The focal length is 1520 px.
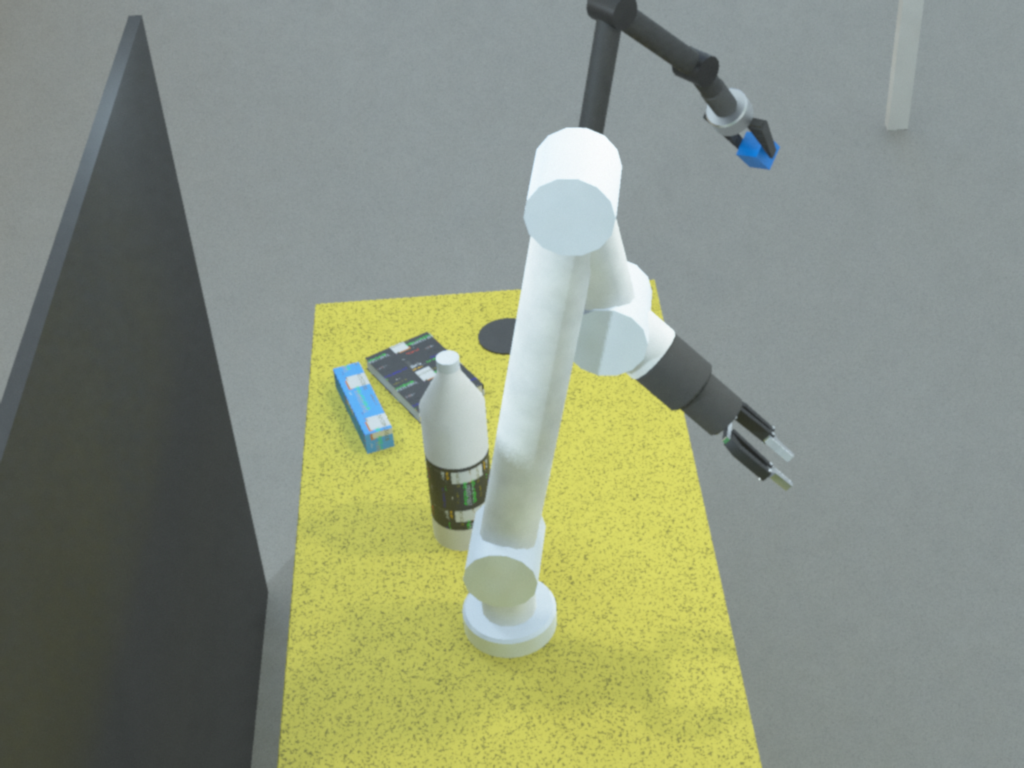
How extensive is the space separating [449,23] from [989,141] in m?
1.815

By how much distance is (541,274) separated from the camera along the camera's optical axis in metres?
1.620

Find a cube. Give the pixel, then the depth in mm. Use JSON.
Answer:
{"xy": [755, 153], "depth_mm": 2646}

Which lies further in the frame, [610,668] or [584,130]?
[610,668]

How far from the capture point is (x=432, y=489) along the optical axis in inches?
82.13

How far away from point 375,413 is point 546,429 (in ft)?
2.007

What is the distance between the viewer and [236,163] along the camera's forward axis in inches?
173.82

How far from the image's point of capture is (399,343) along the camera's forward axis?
8.141ft

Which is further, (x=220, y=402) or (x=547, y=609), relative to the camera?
(x=220, y=402)

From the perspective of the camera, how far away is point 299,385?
11.781 feet

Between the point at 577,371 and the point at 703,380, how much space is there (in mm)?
709

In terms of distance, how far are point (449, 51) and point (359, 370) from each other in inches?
106.76

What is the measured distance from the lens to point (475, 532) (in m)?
1.931

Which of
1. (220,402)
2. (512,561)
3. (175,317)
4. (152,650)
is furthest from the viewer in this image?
(220,402)

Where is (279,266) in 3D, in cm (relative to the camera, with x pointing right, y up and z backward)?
(-61.1, 30.9, -398.7)

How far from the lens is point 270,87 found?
4.772 meters

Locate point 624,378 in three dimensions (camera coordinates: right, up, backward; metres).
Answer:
(0.179, 0.009, -2.417)

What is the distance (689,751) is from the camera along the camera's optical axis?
72.75 inches
